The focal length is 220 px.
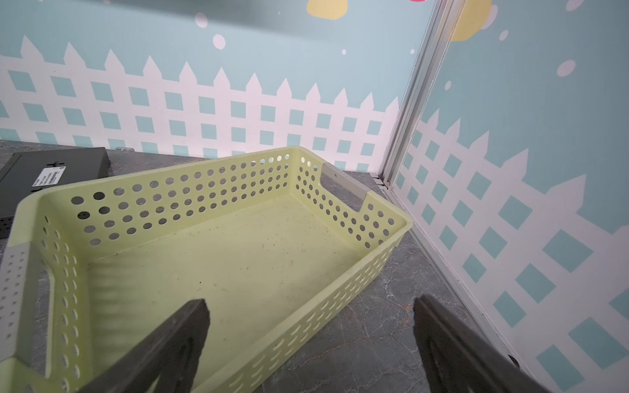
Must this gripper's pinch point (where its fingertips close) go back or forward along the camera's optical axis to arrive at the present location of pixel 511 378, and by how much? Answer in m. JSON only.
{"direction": "back", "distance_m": 0.039}

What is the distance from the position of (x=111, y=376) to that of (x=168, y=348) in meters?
0.02

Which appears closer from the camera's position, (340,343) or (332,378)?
(332,378)

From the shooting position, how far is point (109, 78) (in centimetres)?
40.1

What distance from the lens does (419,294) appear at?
10.56 inches

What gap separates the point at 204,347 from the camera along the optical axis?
0.596 feet

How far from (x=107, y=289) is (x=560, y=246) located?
460mm

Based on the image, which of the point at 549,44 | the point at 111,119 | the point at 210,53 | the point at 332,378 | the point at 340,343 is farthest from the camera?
the point at 111,119

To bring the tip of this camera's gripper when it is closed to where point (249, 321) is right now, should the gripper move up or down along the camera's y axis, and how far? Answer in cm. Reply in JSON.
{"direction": "down", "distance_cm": 6.5}

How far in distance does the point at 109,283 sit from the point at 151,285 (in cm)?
3.6

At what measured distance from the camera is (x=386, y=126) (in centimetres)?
52.0

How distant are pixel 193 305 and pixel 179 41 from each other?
0.46 metres

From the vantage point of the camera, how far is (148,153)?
1.409 ft

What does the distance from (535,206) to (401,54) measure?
34.3 cm

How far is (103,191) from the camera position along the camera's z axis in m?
0.21

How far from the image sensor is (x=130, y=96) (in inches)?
16.50

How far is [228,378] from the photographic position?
108mm

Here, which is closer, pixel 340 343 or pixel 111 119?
pixel 340 343

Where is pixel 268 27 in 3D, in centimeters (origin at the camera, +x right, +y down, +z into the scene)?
(-7.4, -27.4, 39.6)

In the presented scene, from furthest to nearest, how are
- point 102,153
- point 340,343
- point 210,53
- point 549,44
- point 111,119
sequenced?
point 111,119 → point 210,53 → point 102,153 → point 549,44 → point 340,343

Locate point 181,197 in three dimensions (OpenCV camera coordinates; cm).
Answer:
(-15.7, 0.8, 26.9)

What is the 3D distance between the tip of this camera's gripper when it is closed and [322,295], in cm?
6.4

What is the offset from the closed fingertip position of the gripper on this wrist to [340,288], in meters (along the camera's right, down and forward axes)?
(0.023, 0.020, 0.075)

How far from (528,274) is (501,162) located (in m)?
0.14

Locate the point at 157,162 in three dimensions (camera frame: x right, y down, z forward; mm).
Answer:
(-282, -48, 408)

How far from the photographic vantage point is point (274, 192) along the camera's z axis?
364 mm
